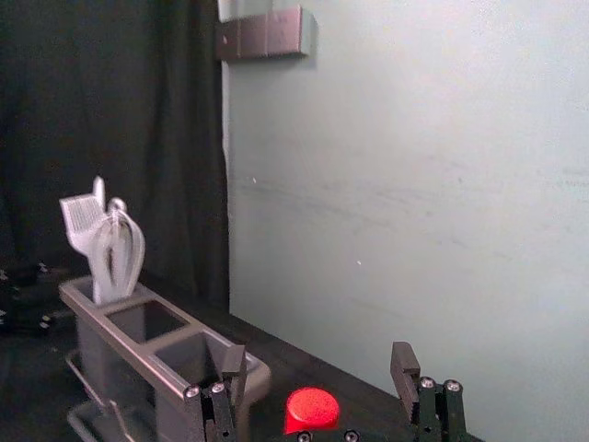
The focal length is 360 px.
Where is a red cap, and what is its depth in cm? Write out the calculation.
Location: (311, 409)
Opposite edges: (286, 410), (339, 410)
Size in the image = 339 - 286 = 53 px
Real size ~ 3.0 cm
Depth = focal length * real size / size in the image = 360 * 3.0 / 53 = 20.4 cm
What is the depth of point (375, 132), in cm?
71.7
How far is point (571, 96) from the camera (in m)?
0.53
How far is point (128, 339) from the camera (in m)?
0.27
